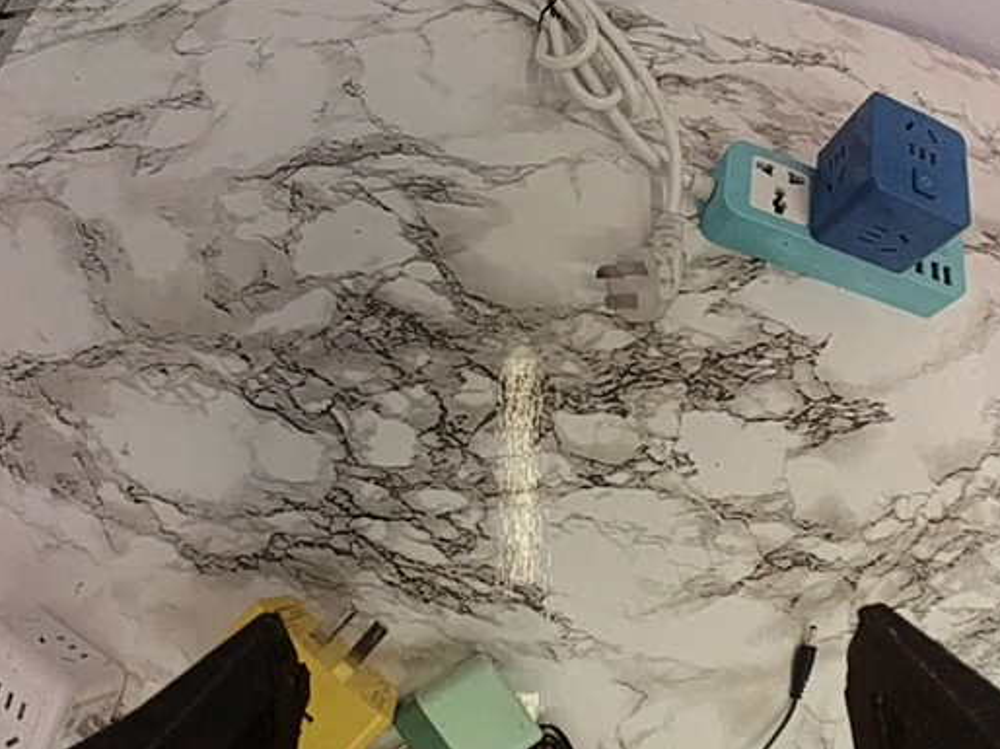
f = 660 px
The gripper lines up with the teal power strip at x=755, y=214 by moving to the right.
Going from the matte dark blue cube socket at x=890, y=203 to the teal power strip at x=755, y=214 in camera left/right, up/down and forward/back terms: 0.05 metres to the left, 0.00 metres down and 0.04 metres forward.
